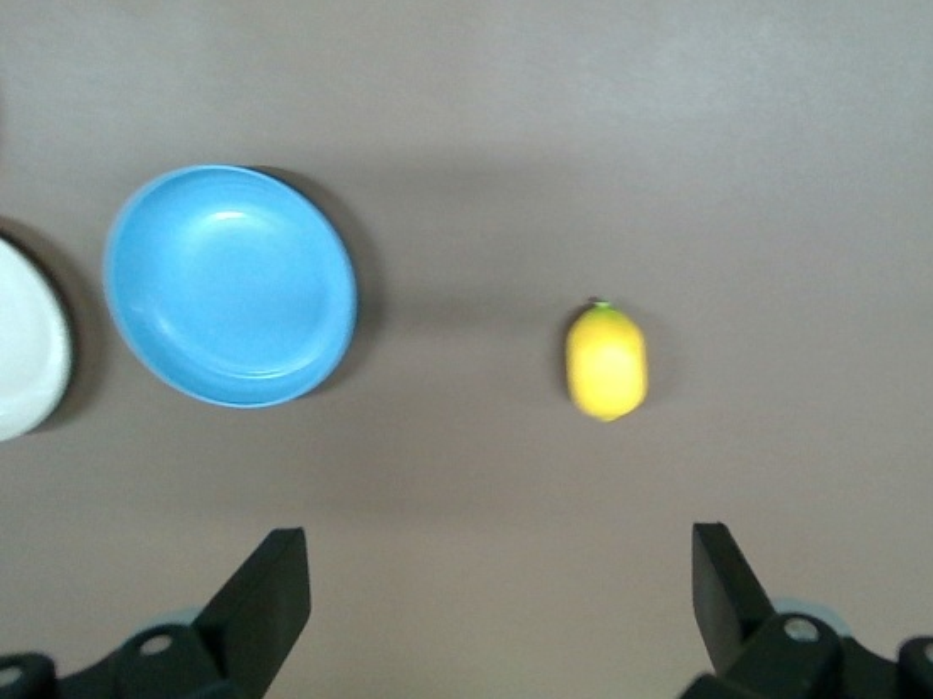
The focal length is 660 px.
Query: In a smallest-to-largest lineup, would putting the lemon at (605, 345) after the blue plate at (230, 284) be a mistake?
Result: yes
Query: If the left arm grips the lemon at (605, 345) across its width and the right arm grips the blue plate at (230, 284) the same way, which arm's gripper is open narrower, left arm or right arm?
Result: left arm
